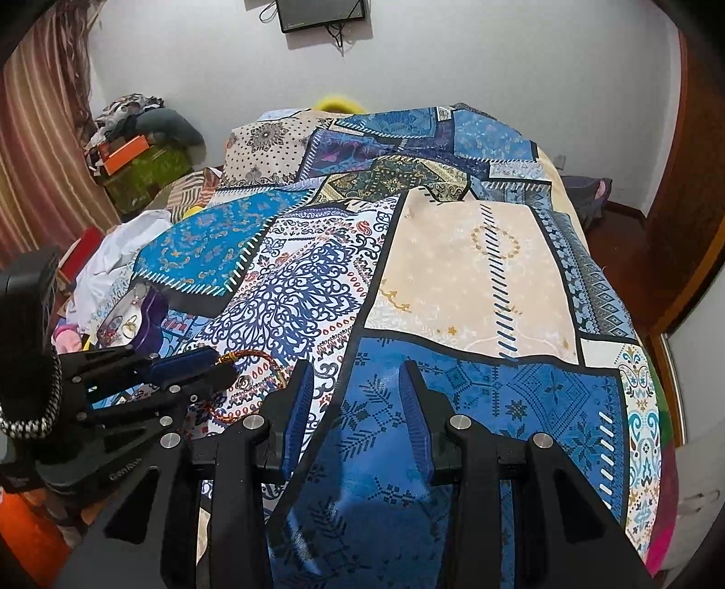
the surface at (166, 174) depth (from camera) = 126 centimetres
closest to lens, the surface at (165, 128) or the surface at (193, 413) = the surface at (193, 413)
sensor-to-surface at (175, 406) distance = 12 centimetres
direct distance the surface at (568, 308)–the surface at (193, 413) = 29 centimetres
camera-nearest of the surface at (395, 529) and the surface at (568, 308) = the surface at (395, 529)
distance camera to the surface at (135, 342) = 20 centimetres
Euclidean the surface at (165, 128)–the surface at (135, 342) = 160 centimetres
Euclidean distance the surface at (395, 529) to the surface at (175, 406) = 12 centimetres
